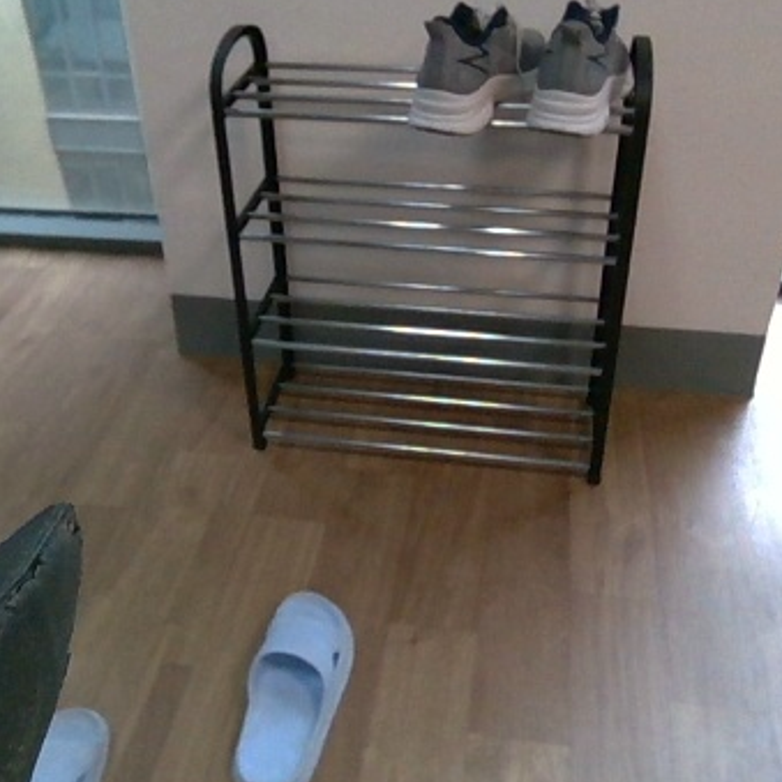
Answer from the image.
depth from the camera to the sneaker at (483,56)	92.4 centimetres.
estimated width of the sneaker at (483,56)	11.3 centimetres.
